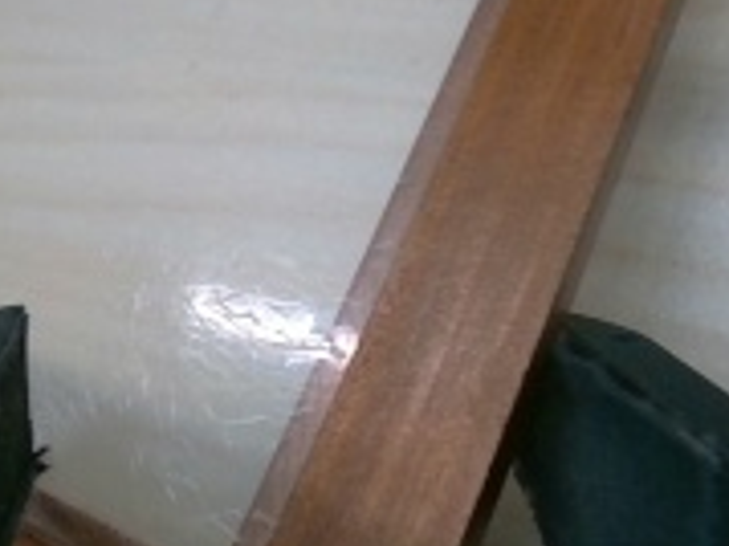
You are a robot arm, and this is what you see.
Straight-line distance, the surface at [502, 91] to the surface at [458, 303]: 3.0 cm.
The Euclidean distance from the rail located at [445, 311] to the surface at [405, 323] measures 0.5 cm.
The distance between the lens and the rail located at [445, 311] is 10.2 cm.
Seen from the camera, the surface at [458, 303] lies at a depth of 10.2 cm.
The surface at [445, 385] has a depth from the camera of 9.7 cm.
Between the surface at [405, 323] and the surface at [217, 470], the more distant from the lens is the surface at [217, 470].
